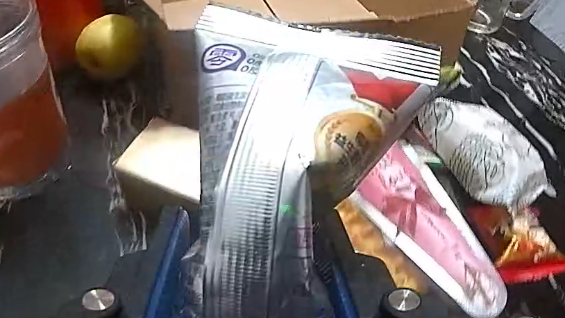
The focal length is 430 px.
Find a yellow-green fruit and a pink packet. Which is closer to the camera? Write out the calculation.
Yellow-green fruit: pixel (107, 47), depth ≈ 31.3 cm
Pink packet: pixel (429, 229), depth ≈ 19.6 cm
Comparison: 19.6 < 31.3
Closer: pink packet
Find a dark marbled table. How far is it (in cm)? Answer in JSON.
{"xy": [561, 82], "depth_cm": 37.4}
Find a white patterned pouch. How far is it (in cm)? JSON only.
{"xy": [484, 151], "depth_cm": 23.1}
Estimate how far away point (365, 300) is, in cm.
7.9
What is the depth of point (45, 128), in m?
0.241
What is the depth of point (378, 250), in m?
0.198
